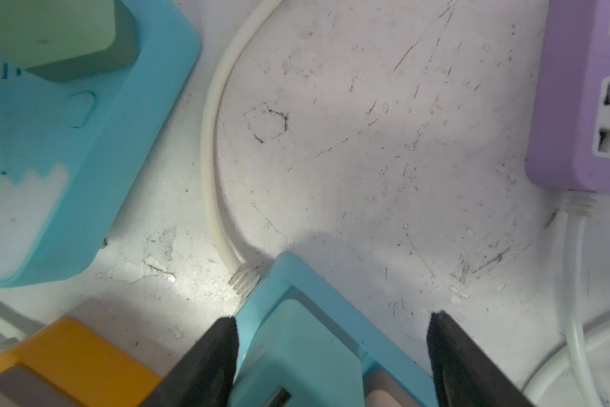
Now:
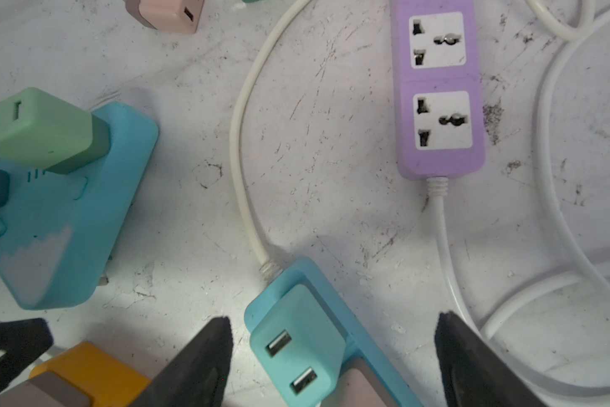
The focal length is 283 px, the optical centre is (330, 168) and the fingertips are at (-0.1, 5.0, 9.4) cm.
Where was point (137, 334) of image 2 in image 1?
[145, 318]
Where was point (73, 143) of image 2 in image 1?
[84, 35]
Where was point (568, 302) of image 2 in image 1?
out of view
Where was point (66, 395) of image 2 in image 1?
[45, 404]
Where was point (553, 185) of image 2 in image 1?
out of view
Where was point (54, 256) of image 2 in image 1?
[38, 211]
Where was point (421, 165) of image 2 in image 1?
[594, 176]
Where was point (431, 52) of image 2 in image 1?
out of view
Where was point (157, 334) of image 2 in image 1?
[173, 323]
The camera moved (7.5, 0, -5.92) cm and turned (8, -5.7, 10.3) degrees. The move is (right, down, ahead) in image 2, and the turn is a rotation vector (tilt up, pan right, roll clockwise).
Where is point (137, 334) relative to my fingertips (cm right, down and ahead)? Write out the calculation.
In image 1: (145, 318)
Lens distortion: small
Without the rotation = (145, 318) rotated by (-8, 5.7, -10.3) degrees = (201, 393)
Shift in x = 201 − 137 = 64 px
Pixels from centre = 201 − 330 = -129 px
Depth = (focal length × move right − pixels from centre × move ahead) / shift = (283 × 7.5 − (-129) × (-5.92)) / 64 = (2122.5 − 763.68) / 64 = 1358.82 / 64 = 21.2 cm
Right of the camera ≈ -14.5 cm
Down from the camera ≈ 11.6 cm
Offset = (right, down, depth) − fingertips = (-14.5, 11.6, 21.2) − (-0.1, 5.0, 9.4) = (-14.4, 6.6, 11.8) cm
Between the fingers? no
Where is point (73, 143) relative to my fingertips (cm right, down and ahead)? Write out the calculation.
In image 1: (84, 35)
Lens distortion: small
Without the rotation = (84, 35) rotated by (-8, 5.7, -10.3) degrees = (124, 126)
Shift in x = 124 − 73 = 51 px
Pixels from centre = 124 − 330 = -206 px
Depth = (focal length × move right − pixels from centre × move ahead) / shift = (283 × 7.5 − (-206) × (-5.92)) / 51 = (2122.5 − 1219.52) / 51 = 902.98 / 51 = 17.7 cm
Right of the camera ≈ -16.1 cm
Down from the camera ≈ -1.4 cm
Offset = (right, down, depth) − fingertips = (-16.1, -1.4, 17.7) − (-0.1, 5.0, 9.4) = (-16.0, -6.4, 8.3) cm
Between the fingers? no
